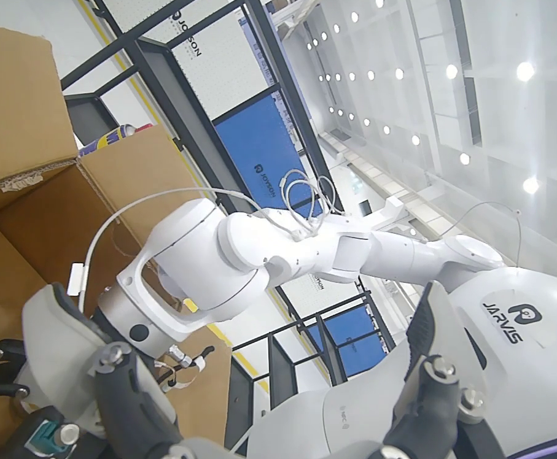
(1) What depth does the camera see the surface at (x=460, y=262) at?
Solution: The z-distance from the camera to the surface at (x=460, y=262) is 48.9 centimetres.
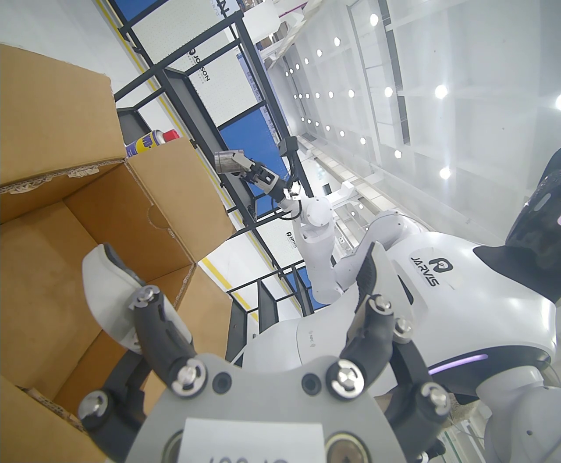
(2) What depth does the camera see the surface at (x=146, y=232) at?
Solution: The z-distance from the camera to the surface at (x=146, y=232) is 38.4 centimetres.
